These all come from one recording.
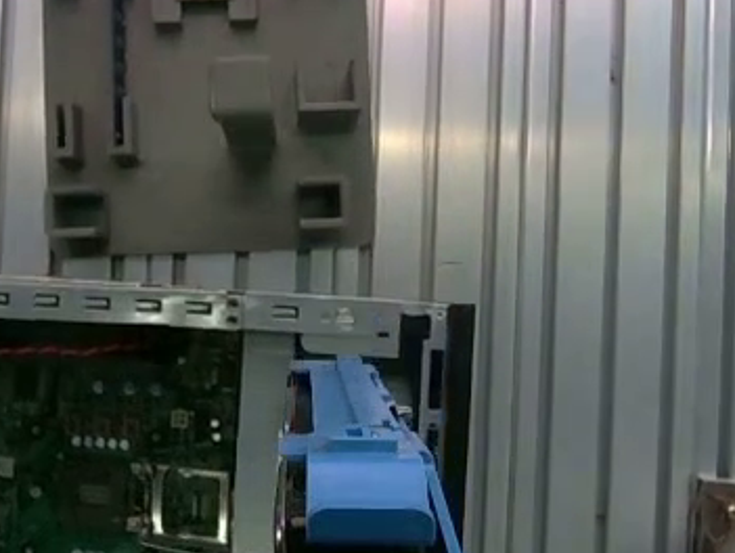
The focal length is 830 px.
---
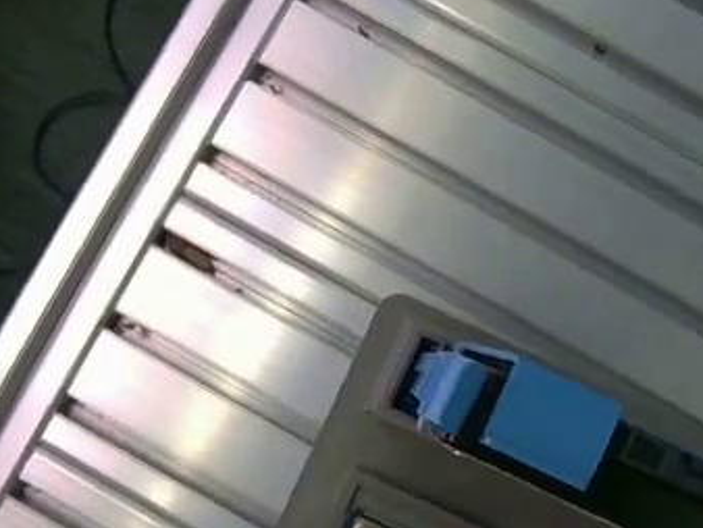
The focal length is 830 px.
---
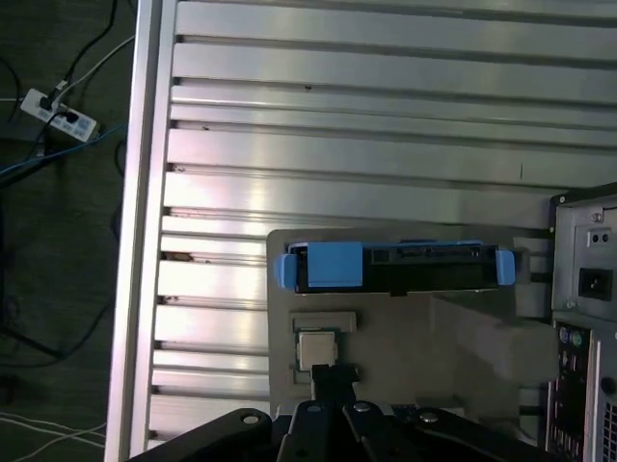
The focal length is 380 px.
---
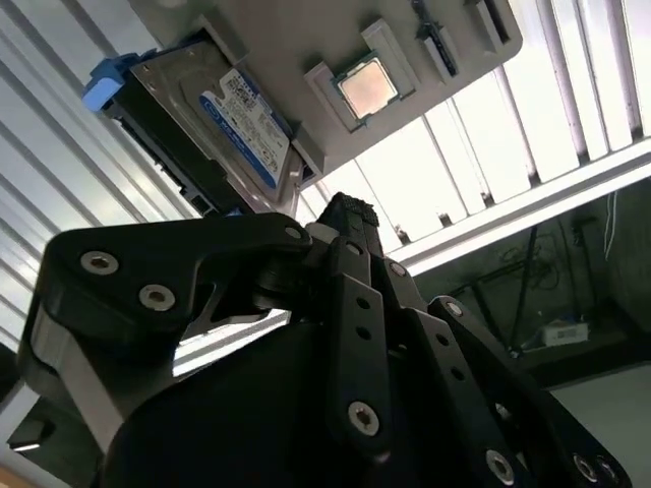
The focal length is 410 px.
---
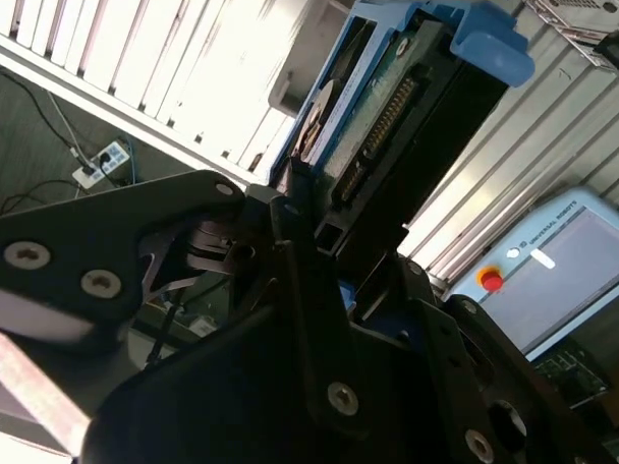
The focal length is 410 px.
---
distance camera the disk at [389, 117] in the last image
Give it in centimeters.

Approximately 11.1 centimeters

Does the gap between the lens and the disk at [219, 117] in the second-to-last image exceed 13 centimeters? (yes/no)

Yes

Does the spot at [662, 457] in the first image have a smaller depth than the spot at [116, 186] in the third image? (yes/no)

Yes

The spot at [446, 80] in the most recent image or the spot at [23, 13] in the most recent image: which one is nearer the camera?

The spot at [446, 80] in the most recent image

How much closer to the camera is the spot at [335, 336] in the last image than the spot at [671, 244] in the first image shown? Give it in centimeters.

48.5 centimeters

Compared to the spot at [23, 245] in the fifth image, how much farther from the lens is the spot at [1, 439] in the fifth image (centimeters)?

Approximately 38.7 centimeters

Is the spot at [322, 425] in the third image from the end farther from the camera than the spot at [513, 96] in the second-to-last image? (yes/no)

No

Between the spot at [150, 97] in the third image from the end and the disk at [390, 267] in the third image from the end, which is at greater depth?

The spot at [150, 97] in the third image from the end

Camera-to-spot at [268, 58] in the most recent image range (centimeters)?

Approximately 47.9 centimeters

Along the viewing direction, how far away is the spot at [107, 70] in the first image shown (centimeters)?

Approximately 51.7 centimeters

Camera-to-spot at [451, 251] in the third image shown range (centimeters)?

Approximately 18.8 centimeters

